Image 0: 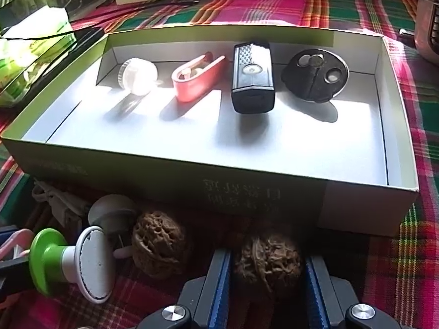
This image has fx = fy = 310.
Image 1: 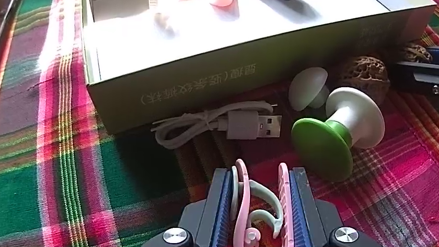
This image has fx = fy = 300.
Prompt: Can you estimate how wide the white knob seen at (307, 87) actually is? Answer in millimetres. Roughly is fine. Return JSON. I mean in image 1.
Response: {"estimate_mm": 18}

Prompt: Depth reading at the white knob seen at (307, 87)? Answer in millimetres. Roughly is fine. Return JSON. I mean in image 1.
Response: {"estimate_mm": 147}

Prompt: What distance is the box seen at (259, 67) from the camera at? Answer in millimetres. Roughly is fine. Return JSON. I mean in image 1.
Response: {"estimate_mm": 154}

